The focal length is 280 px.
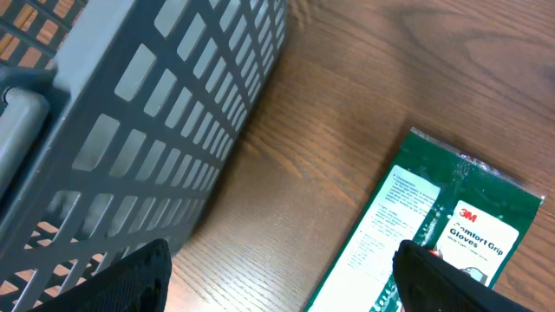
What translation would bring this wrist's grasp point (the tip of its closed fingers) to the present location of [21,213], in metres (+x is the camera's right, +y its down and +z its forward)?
(-0.099, -0.012, 0.012)

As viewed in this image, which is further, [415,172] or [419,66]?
[419,66]

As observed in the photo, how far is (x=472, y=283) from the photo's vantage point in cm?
6.4

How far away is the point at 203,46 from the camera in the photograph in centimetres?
18.8

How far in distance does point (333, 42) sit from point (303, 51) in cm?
4.2

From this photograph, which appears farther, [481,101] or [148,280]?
[481,101]

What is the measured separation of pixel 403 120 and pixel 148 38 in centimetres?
30.1

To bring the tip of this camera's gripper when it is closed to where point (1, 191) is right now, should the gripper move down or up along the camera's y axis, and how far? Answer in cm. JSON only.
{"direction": "up", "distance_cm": 2.1}

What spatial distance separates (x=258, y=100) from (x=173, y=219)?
18.6 centimetres

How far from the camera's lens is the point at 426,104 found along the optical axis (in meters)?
0.345

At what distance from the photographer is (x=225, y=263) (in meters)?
0.337

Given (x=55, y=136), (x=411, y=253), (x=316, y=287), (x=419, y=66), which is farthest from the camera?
(x=419, y=66)

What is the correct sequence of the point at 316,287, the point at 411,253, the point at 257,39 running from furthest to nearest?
the point at 316,287 → the point at 257,39 → the point at 411,253

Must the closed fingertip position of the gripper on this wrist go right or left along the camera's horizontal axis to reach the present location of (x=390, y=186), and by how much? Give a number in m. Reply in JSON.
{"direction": "right", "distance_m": 0.118}

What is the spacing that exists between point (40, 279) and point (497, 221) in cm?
35.5

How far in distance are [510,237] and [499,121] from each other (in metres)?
0.140

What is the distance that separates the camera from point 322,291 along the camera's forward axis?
29.8 centimetres

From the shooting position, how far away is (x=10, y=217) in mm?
104

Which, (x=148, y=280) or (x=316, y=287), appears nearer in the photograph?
(x=148, y=280)

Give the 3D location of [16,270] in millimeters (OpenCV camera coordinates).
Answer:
(-112, 49, 119)

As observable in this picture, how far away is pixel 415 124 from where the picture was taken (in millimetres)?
342

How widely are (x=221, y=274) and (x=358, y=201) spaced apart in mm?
184

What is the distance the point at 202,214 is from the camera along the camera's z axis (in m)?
0.354

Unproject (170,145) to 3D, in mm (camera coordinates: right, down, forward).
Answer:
(-80, -8, 205)

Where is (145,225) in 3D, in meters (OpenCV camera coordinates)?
(-0.107, 0.055, 0.224)

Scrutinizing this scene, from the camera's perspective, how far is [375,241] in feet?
0.944

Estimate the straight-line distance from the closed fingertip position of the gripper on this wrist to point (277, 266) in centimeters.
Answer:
25.1
